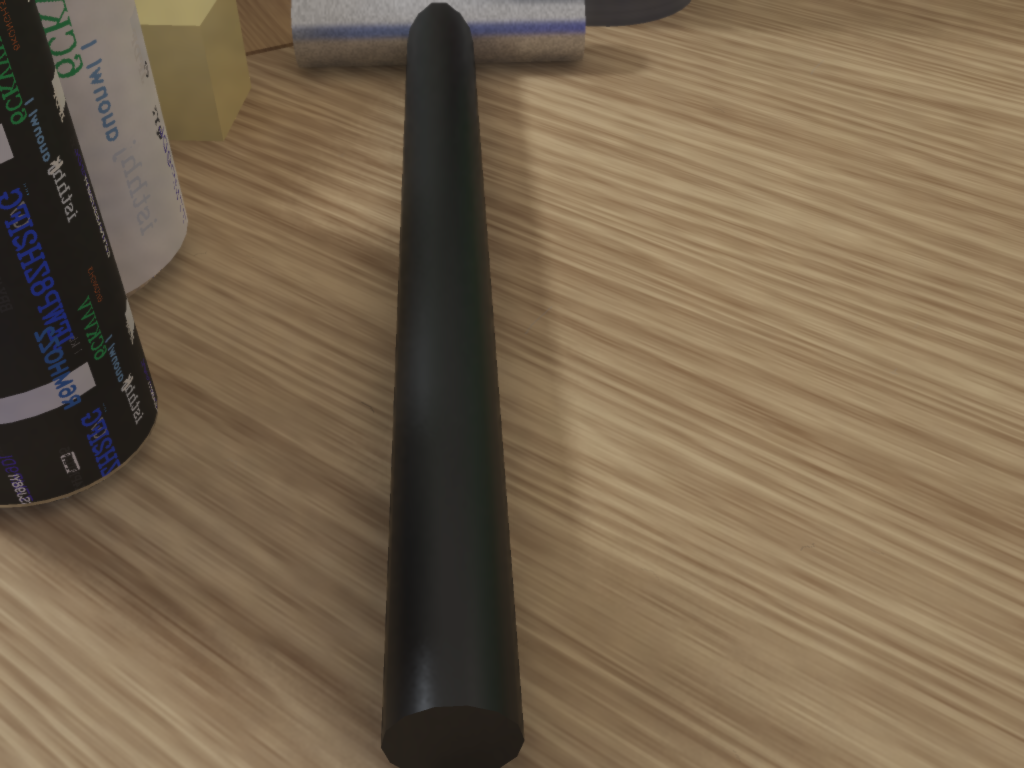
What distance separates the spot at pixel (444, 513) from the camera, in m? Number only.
0.204
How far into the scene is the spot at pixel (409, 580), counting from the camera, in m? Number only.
0.194
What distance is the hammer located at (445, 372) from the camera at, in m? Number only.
0.235
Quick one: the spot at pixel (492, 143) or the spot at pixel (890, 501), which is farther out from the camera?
spot at pixel (492, 143)
